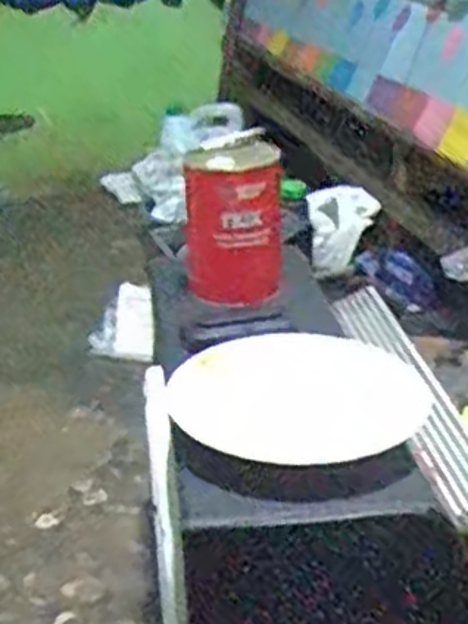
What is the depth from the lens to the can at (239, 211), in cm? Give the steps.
Edges: (239, 140), (241, 307)
Real size across the line of sight ~ 17.7 cm
Size in pixels = sqrt((241 - 239)**2 + (307 - 140)**2) = 167 px
Focal length ~ 940 px
Depth = focal length * real size / size in pixels = 940 * 17.7 / 167 = 99.6 cm
